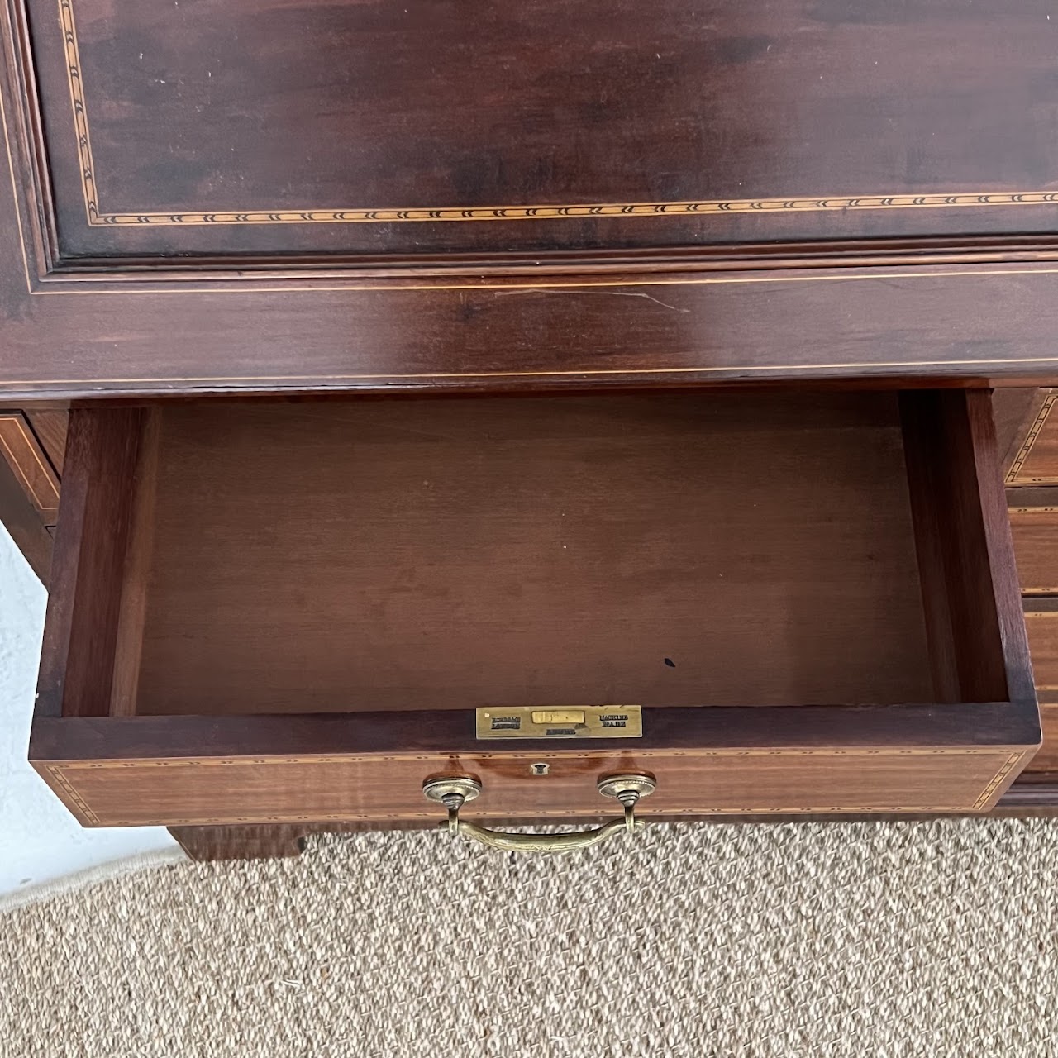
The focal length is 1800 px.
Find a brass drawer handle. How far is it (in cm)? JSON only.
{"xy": [539, 842], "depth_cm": 84.3}
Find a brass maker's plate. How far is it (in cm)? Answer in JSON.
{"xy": [559, 722], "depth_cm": 81.8}
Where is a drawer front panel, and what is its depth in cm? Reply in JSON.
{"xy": [526, 792], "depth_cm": 86.8}
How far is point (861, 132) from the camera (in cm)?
80.8
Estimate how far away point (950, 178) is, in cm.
81.0
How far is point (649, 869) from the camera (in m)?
1.150
